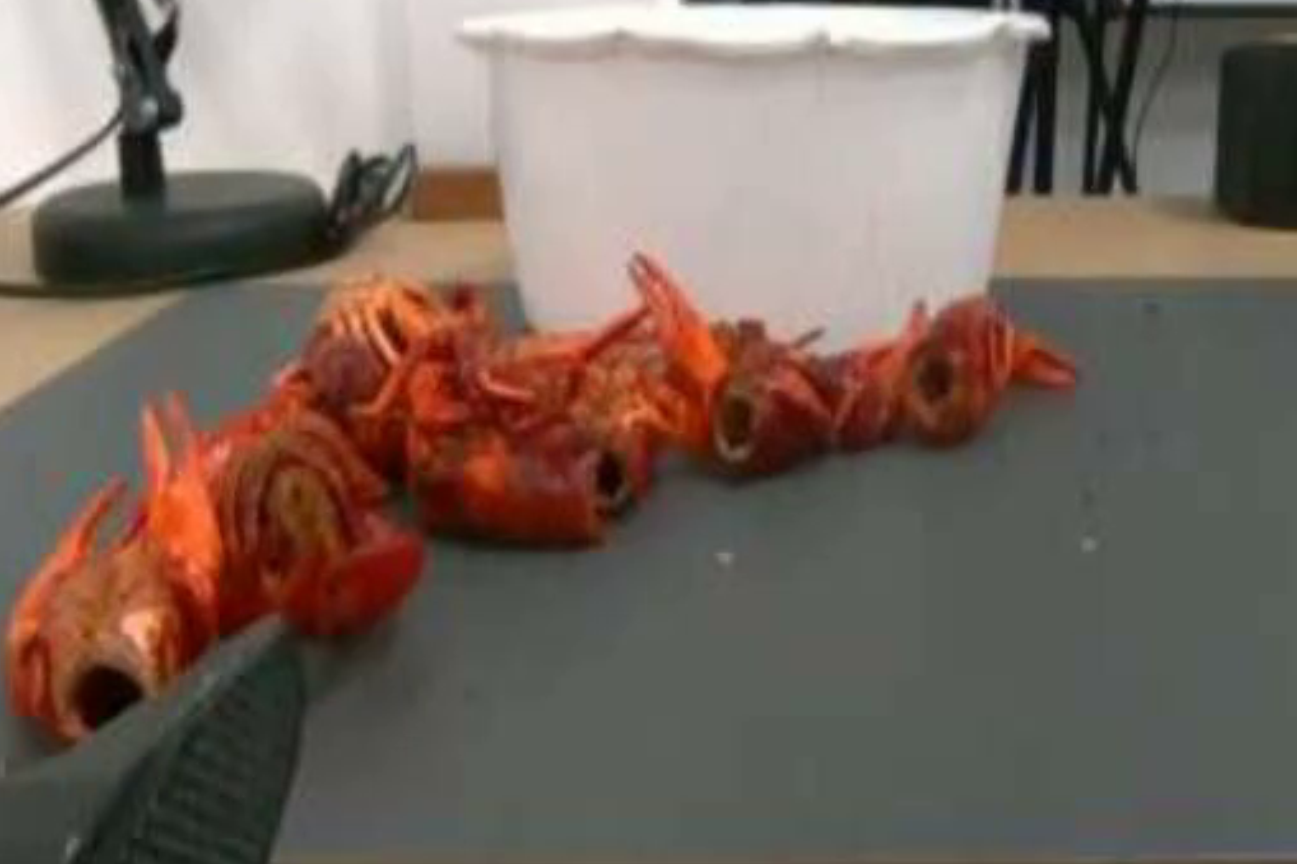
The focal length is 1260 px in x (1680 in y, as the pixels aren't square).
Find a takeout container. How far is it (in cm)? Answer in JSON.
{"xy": [806, 156], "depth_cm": 39.6}
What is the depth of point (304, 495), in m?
0.276
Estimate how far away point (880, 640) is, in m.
0.272
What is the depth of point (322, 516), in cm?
27.4
